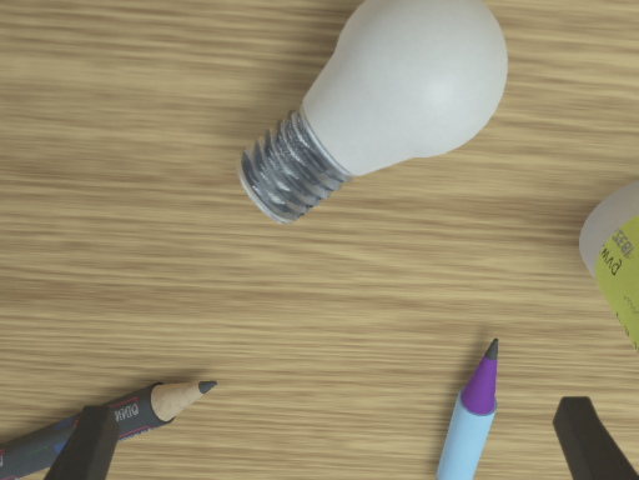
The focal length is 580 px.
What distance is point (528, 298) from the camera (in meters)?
0.224

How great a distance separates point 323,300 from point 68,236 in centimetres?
9.6

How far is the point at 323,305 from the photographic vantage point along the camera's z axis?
0.226 m

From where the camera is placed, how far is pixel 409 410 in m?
0.266

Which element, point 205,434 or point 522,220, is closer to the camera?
point 522,220

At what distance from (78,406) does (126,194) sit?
0.122 metres

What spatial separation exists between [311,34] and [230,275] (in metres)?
0.094

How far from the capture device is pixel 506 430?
27.5 centimetres

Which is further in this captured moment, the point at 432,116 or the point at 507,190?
the point at 507,190

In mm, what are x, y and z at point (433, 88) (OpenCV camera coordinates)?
(25, -34, 128)

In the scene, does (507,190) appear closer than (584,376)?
Yes

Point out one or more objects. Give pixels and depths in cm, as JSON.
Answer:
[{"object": "bulb", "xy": [381, 101], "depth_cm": 13.3}, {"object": "marker", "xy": [471, 420], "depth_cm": 24.5}]

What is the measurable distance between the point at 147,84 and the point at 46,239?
0.241ft

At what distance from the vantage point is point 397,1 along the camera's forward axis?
0.130m

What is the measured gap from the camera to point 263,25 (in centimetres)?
16.2

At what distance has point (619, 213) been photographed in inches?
7.42

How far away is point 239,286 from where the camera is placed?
0.721 feet

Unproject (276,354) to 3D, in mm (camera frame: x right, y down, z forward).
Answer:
(-18, 48, 242)
